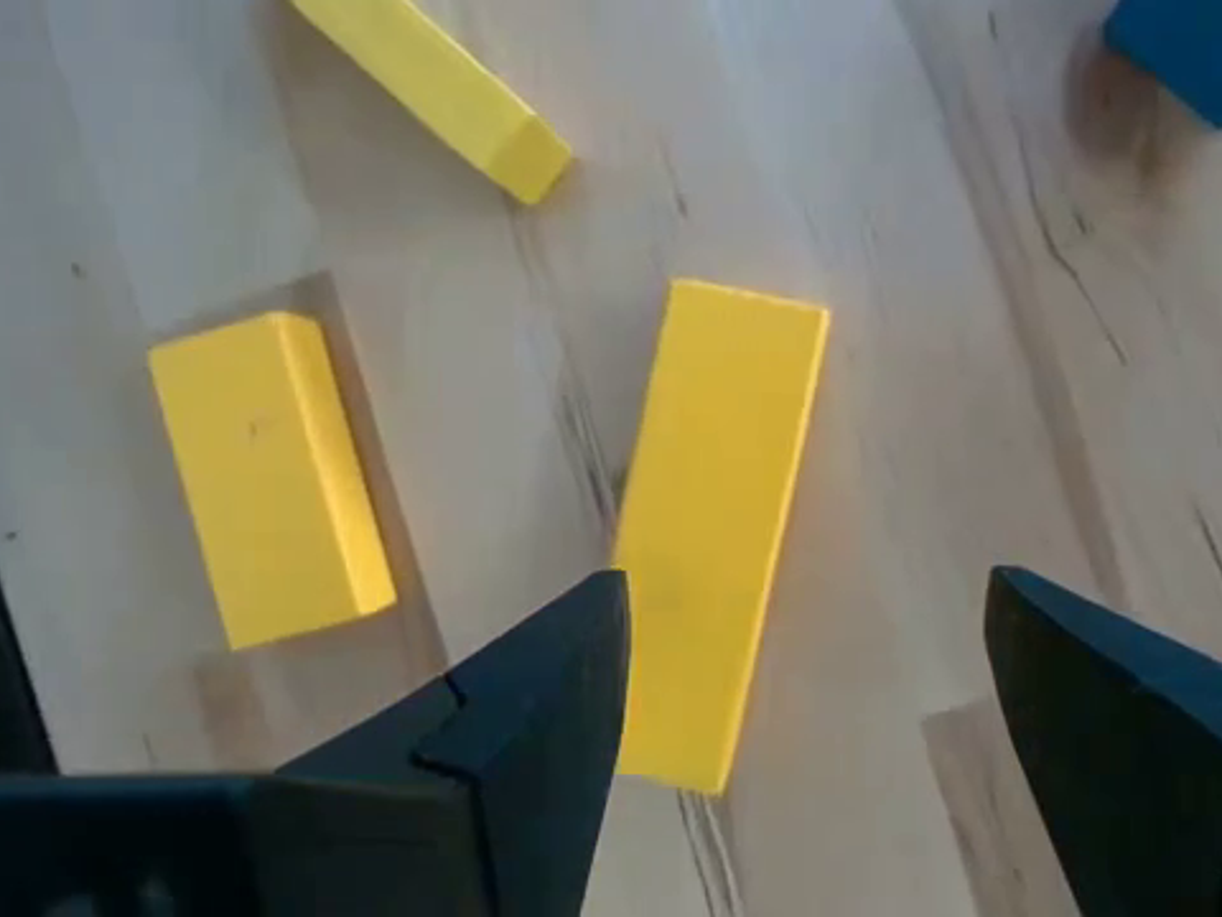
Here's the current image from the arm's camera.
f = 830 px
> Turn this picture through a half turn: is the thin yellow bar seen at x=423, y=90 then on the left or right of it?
Right.
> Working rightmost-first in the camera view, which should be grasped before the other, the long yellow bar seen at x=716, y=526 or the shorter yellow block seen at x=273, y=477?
The long yellow bar.
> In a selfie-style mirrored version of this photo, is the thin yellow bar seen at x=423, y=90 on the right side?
Yes.
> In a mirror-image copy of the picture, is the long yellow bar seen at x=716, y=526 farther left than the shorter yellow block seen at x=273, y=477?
Yes.
